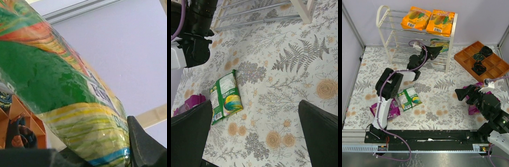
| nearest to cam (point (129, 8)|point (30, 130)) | point (30, 130) |
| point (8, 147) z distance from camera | 39cm |
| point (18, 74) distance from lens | 8cm |
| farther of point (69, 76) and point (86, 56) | point (86, 56) |
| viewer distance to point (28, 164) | 3cm |
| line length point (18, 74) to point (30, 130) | 41cm |
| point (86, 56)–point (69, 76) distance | 61cm |
